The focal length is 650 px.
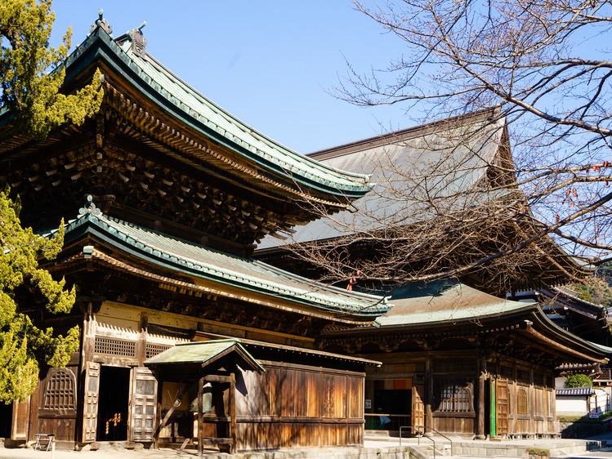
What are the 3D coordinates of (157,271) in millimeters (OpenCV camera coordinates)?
(-2664, 753, 11478)

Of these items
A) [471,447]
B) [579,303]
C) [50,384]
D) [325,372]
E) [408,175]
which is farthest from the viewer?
[579,303]

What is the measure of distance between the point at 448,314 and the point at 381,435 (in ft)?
16.5

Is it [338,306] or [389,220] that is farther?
[338,306]

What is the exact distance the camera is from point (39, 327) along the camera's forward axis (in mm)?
12104

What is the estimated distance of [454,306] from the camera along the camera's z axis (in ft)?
64.5

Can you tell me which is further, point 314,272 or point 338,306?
point 314,272

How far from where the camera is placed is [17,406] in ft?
38.4

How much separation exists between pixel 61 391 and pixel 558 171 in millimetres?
8943

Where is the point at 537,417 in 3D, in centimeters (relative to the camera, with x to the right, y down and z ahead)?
(841, 686, 2398)

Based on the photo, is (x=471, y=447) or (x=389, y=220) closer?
(x=389, y=220)

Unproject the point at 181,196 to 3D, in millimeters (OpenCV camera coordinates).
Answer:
(-2728, -727, 14094)

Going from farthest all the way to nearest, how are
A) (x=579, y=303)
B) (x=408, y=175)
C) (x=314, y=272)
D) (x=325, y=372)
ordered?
(x=579, y=303) > (x=314, y=272) > (x=325, y=372) > (x=408, y=175)

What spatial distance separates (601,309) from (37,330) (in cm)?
3336

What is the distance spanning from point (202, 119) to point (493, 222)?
598cm

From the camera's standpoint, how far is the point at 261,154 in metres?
14.2

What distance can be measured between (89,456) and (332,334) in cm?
1178

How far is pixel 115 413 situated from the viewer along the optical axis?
628 inches

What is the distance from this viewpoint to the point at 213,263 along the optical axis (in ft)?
44.0

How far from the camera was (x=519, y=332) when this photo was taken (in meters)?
19.1

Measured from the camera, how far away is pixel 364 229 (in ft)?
35.2

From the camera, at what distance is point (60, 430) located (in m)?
11.2

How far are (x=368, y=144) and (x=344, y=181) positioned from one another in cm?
1373
